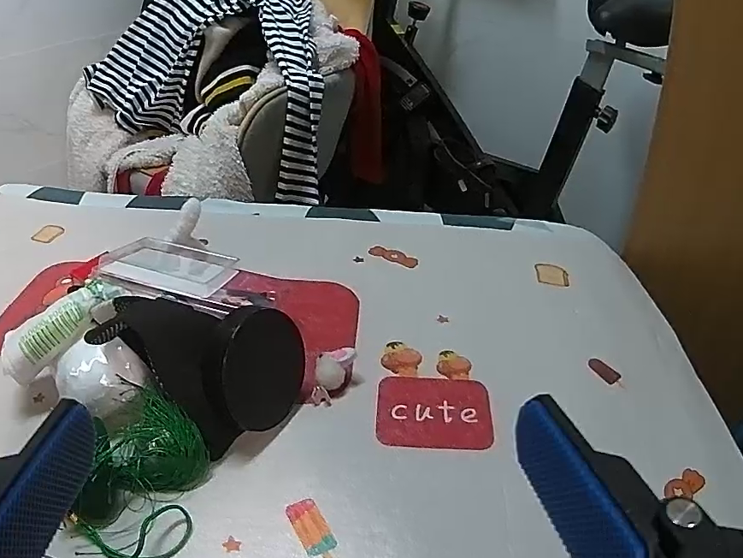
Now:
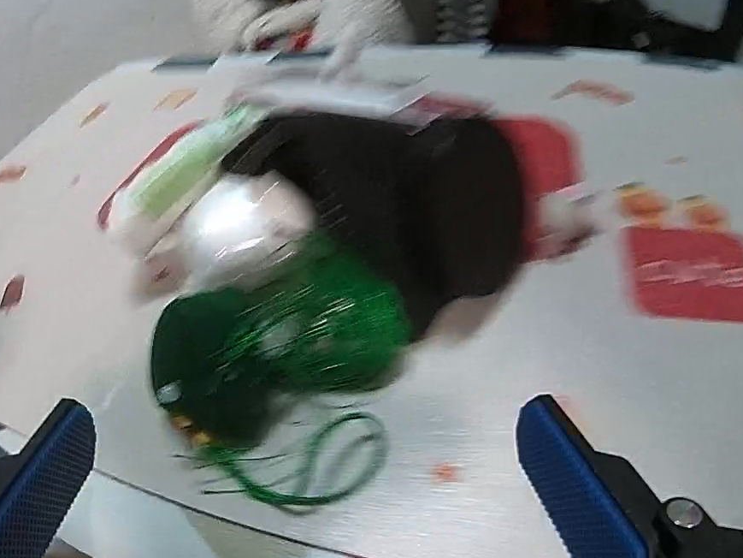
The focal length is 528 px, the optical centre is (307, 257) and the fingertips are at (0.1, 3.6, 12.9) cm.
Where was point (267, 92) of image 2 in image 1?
[118, 269]
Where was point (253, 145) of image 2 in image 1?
[106, 320]
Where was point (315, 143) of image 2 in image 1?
[148, 320]
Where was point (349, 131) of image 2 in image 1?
[173, 313]
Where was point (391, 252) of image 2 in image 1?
[199, 401]
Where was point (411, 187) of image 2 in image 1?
[214, 358]
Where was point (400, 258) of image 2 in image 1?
[206, 405]
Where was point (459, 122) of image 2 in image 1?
[253, 311]
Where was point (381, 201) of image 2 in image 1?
[193, 366]
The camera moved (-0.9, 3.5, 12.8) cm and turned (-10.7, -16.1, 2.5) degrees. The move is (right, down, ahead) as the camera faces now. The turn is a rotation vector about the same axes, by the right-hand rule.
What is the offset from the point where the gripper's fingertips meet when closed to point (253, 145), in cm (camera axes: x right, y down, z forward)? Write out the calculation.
Match in image 1: (106, 320)
Lens distortion: too large to triangulate
Estimated depth ≈ 26.9 cm
Right of the camera = (x − centre x) × depth / focal length = (253 − 307) × 26.9 / 528 = -2.8 cm
Down from the camera = (y − centre y) × depth / focal length = (145 − 257) × 26.9 / 528 = -5.7 cm
From the fingertips = (right, down, depth) − fingertips = (-2.8, -5.7, 26.9) − (0.1, 3.6, 12.9) = (-2.9, -9.3, 14.0) cm
Between the fingers? no
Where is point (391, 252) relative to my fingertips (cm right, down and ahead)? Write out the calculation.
Match in image 1: (199, 401)
Lens distortion: too large to triangulate
Estimated depth ≈ 23.8 cm
Right of the camera = (x − centre x) × depth / focal length = (391 − 307) × 23.8 / 528 = 3.8 cm
Down from the camera = (y − centre y) × depth / focal length = (252 − 257) × 23.8 / 528 = -0.2 cm
From the fingertips = (right, down, depth) − fingertips = (3.8, -0.2, 23.8) − (0.1, 3.6, 12.9) = (3.7, -3.8, 10.9) cm
Between the fingers? no
